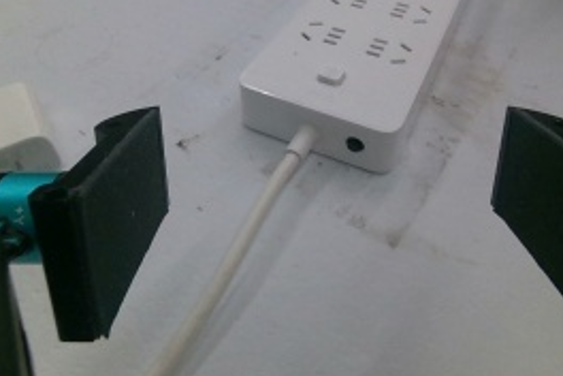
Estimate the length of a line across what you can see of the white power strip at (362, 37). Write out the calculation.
Real size ≈ 8.5 cm
Edges: (302, 13), (435, 66)
Apparent size = √((435 - 302)² + (66 - 13)²) = 143 px
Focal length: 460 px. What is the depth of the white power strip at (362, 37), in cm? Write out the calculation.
Distance from the camera = focal length × real size / apparent size = 460 × 8.5 / 143 = 27.3 cm
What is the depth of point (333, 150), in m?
0.232
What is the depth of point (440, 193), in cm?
22.2
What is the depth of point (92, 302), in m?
0.073
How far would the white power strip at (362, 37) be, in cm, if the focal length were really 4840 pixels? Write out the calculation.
Distance from the camera = focal length × real size / apparent size = 4840 × 8.5 / 143 = 287.7 cm
